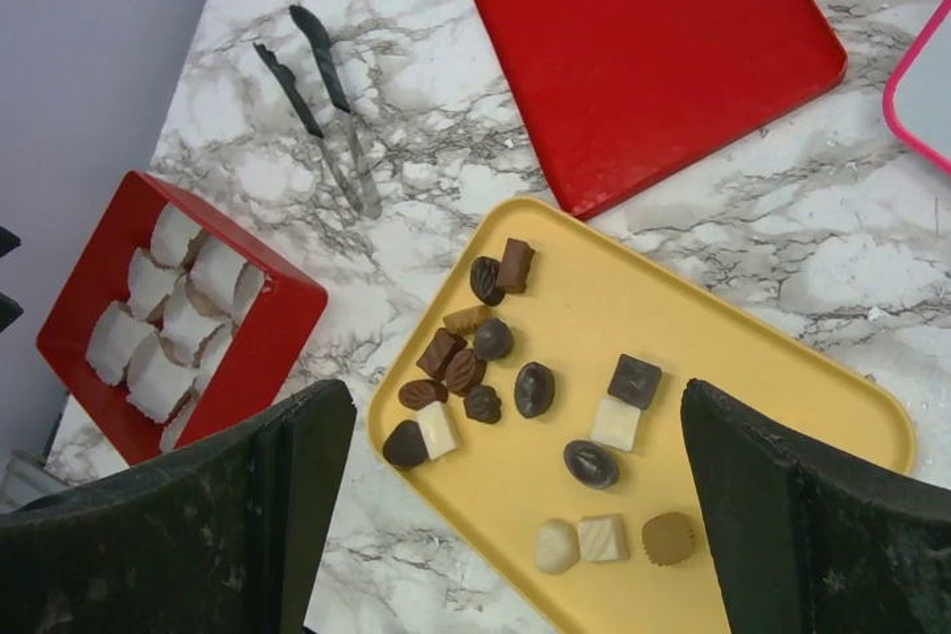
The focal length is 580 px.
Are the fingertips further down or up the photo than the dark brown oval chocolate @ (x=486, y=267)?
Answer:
down
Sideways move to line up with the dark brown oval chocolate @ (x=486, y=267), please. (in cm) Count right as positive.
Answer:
-2.8
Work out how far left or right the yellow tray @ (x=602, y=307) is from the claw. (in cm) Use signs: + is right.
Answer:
5.1
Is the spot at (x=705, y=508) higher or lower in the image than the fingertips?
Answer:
lower
